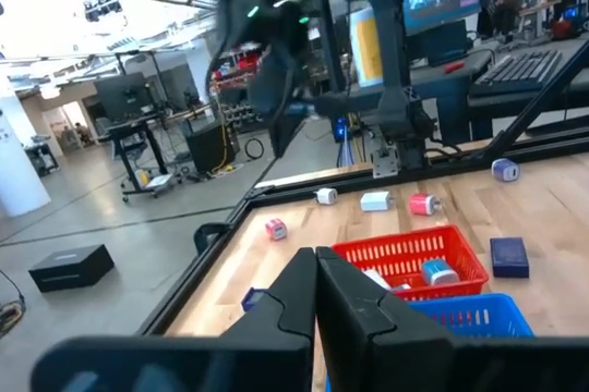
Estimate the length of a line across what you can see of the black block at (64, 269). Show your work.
True size ~ 62.0 cm
Opposite edges: (31, 275), (113, 262)
Size in pixels = sqrt((113 - 31)**2 + (275 - 262)**2) = 83 px
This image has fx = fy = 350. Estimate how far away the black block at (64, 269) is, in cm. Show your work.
Depth = focal length * true size / size in pixels = 350 * 62.0 / 83 = 261.4 cm
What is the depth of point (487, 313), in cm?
30.5
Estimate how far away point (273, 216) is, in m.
0.742
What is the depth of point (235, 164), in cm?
453.8
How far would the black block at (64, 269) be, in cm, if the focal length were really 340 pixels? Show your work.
Depth = focal length * true size / size in pixels = 340 * 62.0 / 83 = 254.0 cm
